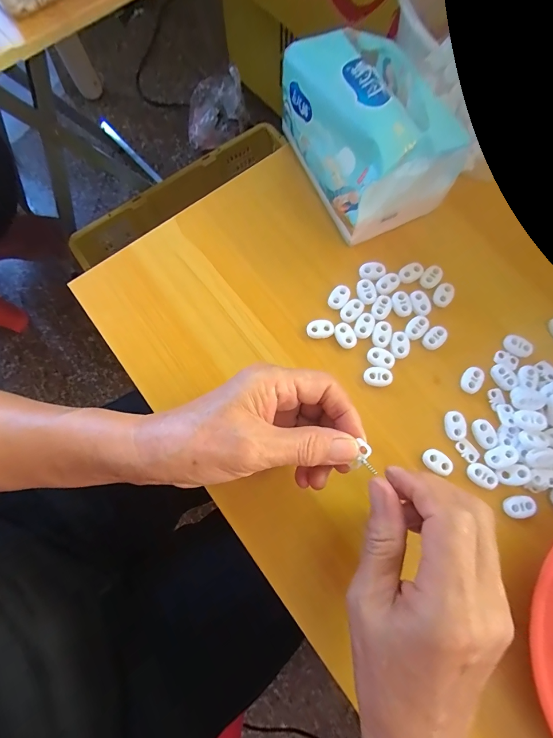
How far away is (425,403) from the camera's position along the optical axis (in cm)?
27.0

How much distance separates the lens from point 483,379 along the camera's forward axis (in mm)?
267

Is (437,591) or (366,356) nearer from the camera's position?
(437,591)

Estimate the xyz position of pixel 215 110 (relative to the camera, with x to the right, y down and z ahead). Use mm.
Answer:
(-171, -725, 935)

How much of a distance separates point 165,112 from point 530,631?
1.275 m

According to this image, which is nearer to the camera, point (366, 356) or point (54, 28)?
point (366, 356)

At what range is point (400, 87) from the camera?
29.8 cm

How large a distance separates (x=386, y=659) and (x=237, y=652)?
243 mm

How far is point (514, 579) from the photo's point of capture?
22.8cm

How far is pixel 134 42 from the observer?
987mm

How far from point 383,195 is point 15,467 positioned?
32.1 centimetres

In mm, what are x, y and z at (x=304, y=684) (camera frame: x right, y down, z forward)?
(56, 630, 666)

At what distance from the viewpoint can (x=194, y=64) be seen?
1021 mm

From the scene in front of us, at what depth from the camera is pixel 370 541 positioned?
0.592 ft

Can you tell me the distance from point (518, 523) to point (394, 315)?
0.180 metres

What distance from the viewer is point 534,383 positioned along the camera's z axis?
0.267m

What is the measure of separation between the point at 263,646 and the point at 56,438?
299 millimetres

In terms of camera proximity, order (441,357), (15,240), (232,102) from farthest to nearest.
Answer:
(232,102) > (15,240) > (441,357)

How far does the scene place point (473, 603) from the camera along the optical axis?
0.146 m

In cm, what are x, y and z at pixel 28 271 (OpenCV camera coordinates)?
(-65.8, -25.8, 88.5)

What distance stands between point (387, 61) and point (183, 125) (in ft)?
2.891

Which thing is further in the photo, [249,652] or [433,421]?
[249,652]

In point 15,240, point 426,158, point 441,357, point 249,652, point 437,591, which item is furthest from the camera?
point 15,240
